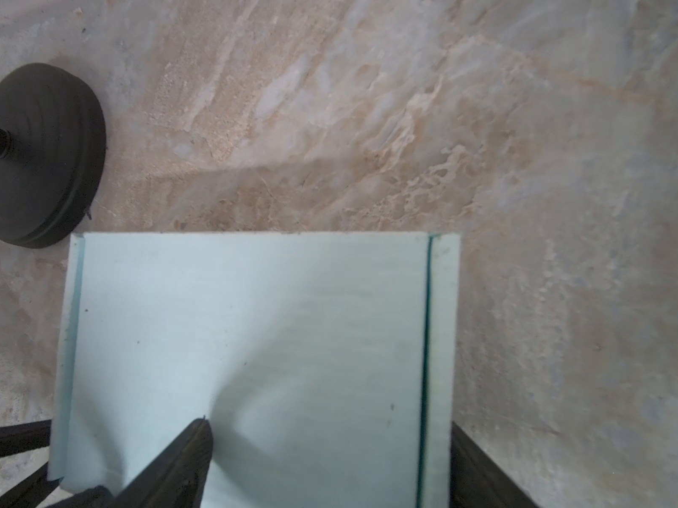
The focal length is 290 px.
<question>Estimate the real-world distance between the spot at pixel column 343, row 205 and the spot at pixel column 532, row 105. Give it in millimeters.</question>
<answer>84 mm</answer>
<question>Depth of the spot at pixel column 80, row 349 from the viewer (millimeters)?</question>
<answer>111 mm</answer>
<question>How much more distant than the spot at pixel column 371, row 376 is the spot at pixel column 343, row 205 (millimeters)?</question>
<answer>58 mm</answer>
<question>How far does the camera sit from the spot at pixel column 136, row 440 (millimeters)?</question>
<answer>99 mm</answer>
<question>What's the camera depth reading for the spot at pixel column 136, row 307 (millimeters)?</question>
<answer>106 mm</answer>
